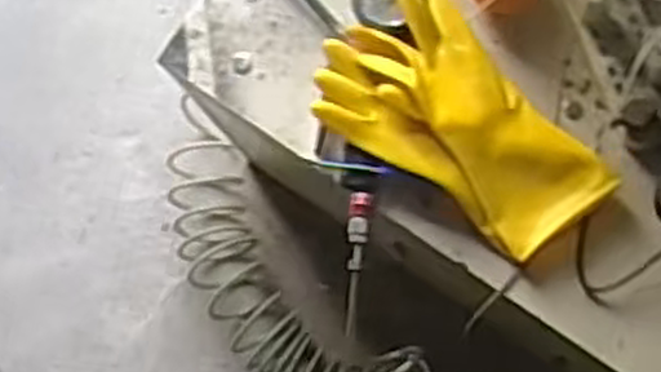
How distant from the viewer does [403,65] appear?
89.3cm

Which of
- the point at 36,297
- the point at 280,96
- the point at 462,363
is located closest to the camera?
the point at 280,96

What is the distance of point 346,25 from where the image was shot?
92.0 cm

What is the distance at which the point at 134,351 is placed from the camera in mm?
1243

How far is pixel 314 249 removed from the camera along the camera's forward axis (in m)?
1.24

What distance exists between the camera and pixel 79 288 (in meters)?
1.27

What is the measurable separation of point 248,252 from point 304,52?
34.0 centimetres

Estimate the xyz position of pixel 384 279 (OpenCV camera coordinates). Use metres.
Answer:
(0.069, 0.119, 1.297)

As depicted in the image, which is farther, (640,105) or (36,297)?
(36,297)

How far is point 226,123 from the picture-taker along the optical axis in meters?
1.21

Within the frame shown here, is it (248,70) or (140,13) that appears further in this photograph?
(140,13)

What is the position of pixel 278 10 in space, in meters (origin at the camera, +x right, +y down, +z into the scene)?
(-0.049, -0.165, 0.970)

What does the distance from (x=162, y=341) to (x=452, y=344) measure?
356 millimetres

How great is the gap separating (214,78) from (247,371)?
38.0 cm

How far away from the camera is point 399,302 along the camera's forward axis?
4.177 ft

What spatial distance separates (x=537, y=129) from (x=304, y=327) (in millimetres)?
434

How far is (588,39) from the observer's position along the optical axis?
0.88 metres

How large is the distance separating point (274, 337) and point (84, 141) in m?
0.36

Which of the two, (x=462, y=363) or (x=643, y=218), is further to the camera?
(x=462, y=363)

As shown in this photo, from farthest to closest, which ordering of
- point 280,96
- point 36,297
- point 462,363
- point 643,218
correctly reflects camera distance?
point 36,297
point 462,363
point 280,96
point 643,218

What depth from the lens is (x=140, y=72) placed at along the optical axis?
4.287 ft

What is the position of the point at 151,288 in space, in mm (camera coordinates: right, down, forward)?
(-217, 125, 1253)

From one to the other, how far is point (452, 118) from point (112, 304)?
56.3 centimetres
